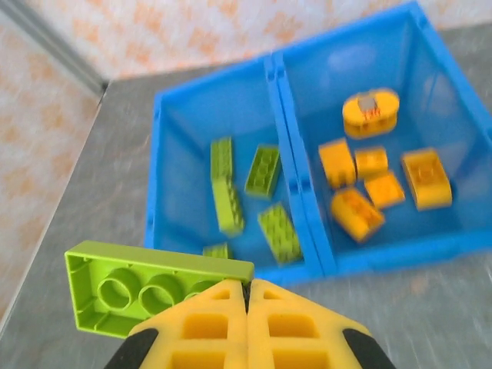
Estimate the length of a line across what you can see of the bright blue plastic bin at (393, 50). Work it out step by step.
Actual size ~ 24.5 cm
Edge pixels: (365, 19), (420, 263)
Apparent size = sqrt((420 - 365)**2 + (263 - 19)**2) = 250 px
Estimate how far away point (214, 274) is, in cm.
9.1
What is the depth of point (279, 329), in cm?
7.0
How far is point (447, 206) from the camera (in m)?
0.306
